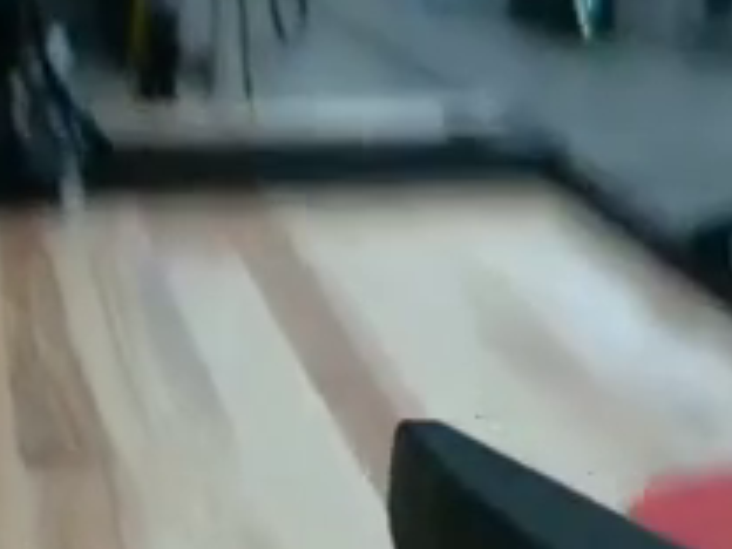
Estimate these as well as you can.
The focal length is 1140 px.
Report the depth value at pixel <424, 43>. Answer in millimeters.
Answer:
5145 millimeters
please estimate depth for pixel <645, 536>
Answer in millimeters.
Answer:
86 millimeters
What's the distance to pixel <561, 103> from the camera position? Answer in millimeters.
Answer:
4499 millimeters
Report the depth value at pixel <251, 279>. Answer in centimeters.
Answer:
60.3 centimeters
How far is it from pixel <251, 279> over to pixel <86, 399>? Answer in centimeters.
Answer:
15.0 centimeters
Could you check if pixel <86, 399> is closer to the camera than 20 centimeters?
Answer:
No
